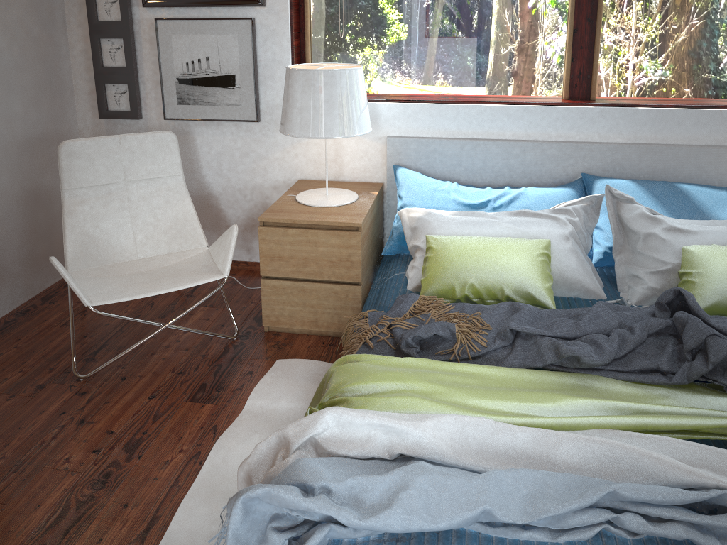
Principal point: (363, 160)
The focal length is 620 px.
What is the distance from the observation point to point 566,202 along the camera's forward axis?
8.25ft

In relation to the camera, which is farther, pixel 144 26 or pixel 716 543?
pixel 144 26

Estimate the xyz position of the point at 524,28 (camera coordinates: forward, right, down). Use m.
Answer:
(2.90, 0.75, -0.62)

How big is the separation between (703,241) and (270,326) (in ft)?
5.60

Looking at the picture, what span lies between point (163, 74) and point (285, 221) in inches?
44.2

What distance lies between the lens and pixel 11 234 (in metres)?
2.82

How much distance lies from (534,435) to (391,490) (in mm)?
383

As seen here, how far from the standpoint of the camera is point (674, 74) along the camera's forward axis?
9.29 feet

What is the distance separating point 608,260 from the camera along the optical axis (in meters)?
2.53

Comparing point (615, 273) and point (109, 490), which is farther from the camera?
point (615, 273)

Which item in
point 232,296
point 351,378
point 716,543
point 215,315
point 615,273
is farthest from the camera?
point 232,296

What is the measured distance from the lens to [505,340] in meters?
1.80

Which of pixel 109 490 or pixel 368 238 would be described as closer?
pixel 109 490

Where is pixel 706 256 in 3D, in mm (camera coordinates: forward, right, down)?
(2149, 1191, 335)

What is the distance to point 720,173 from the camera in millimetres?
2726

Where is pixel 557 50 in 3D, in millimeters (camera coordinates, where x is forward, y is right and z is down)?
(2898, 908, -515)

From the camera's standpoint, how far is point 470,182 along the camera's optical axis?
2.93 m

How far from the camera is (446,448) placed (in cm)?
139

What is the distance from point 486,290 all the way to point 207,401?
1.05 meters

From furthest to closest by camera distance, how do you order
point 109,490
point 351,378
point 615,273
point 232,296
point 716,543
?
point 232,296, point 615,273, point 109,490, point 351,378, point 716,543

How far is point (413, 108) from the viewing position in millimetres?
2937

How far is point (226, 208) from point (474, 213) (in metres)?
1.37

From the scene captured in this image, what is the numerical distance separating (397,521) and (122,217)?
1955mm
